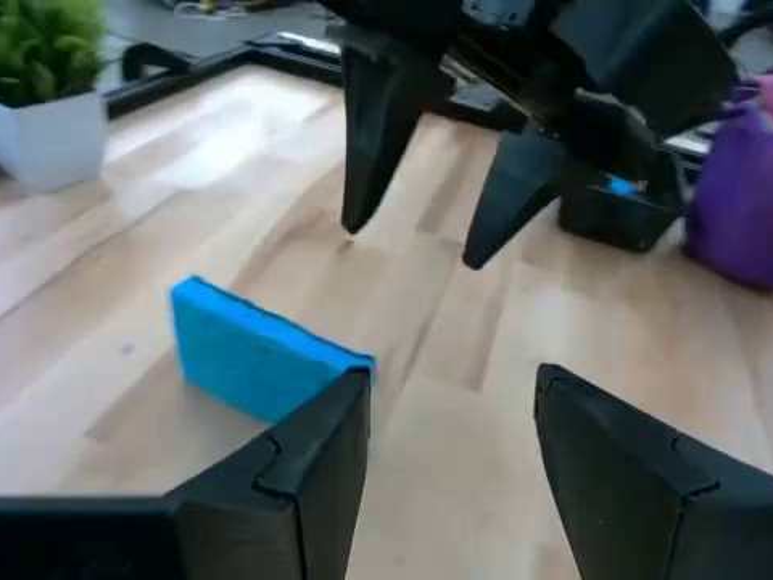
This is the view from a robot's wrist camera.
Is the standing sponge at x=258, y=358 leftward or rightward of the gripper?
I'd say left.

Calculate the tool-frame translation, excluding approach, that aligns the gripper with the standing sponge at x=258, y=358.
Go 3.2 inches to the left and 2.1 inches down.

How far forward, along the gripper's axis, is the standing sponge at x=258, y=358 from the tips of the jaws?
Something like 4.7 inches.

